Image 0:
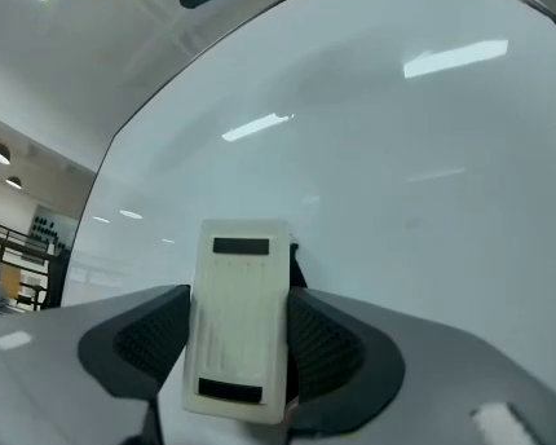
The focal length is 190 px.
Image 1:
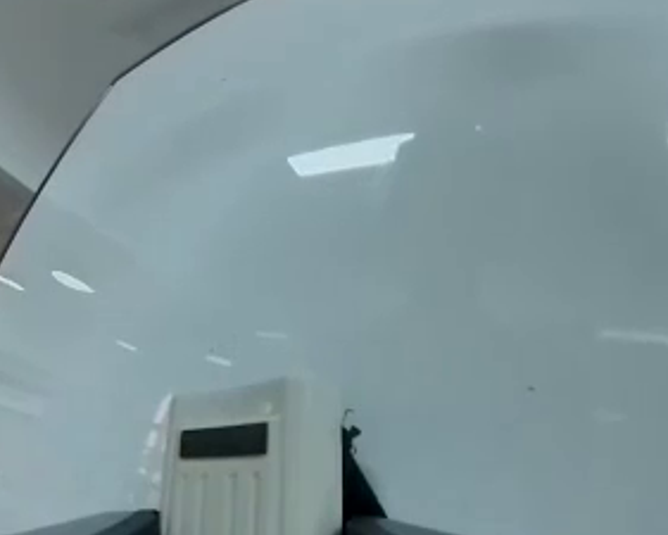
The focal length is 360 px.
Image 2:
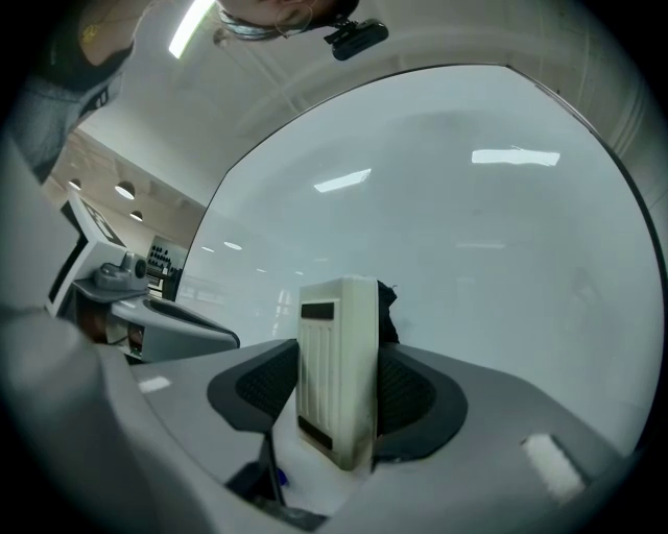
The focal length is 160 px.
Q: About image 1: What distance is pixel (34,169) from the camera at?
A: approximately 1982 millimeters
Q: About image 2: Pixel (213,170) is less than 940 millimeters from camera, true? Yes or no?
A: no
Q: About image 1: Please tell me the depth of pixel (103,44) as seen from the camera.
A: approximately 2282 millimeters
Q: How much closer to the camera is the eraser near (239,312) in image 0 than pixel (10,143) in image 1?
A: 1731 millimeters
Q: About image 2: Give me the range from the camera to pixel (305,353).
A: approximately 93 millimeters
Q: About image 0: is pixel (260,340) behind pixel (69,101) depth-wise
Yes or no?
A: no
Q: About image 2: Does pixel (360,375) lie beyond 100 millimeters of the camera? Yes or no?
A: no
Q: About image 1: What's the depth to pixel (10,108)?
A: approximately 1812 millimeters
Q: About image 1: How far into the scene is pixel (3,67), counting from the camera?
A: approximately 1729 millimeters
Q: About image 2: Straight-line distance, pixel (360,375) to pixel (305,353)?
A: approximately 38 millimeters
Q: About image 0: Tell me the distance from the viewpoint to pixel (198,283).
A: approximately 97 millimeters
